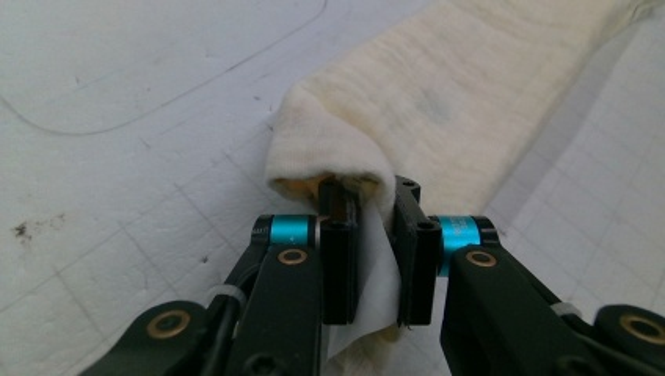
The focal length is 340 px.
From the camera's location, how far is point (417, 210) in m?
0.08

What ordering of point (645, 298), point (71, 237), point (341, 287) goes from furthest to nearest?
point (645, 298)
point (71, 237)
point (341, 287)

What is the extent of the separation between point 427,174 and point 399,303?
0.05 meters

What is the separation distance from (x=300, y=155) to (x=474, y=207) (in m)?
0.07

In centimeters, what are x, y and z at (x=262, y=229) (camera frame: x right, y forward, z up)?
(-1.7, 8.1, -1.0)

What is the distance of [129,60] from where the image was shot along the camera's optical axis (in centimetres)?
13.6

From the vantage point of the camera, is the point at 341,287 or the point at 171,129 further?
the point at 171,129

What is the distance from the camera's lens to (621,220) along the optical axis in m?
0.14

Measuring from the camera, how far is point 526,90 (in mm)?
154

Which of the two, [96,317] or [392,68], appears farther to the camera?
[392,68]

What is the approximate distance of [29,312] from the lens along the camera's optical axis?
0.301ft

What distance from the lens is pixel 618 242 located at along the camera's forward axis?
0.13 metres

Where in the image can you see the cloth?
[438, 101]

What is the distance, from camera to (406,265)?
0.251 feet

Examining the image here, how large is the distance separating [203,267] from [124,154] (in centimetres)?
5.0

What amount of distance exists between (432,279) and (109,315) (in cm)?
8.8

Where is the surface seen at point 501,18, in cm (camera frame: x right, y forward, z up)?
(7.9, 15.9, 8.0)

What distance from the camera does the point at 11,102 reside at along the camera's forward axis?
0.12m
